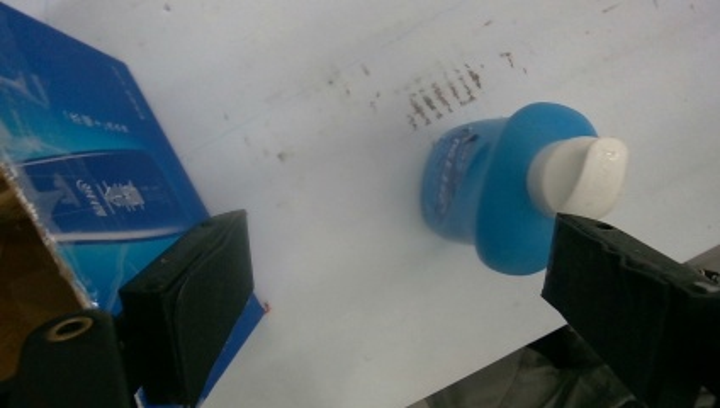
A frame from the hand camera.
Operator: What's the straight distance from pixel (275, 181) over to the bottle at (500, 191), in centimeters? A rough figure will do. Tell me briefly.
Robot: It's about 21 centimetres.
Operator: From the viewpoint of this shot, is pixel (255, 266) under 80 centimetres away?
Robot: yes
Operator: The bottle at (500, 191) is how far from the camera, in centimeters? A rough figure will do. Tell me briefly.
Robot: The bottle at (500, 191) sits about 16 centimetres away.
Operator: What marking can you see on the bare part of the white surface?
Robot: There is a row of short, dark brownish smudges or strokes on it.
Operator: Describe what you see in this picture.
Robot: A blue bottle with a white cap stands on a marked white surface between two black gripper fingers, with an open blue cardboard box on the left.
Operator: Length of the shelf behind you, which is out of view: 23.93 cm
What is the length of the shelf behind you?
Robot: 23.93 cm
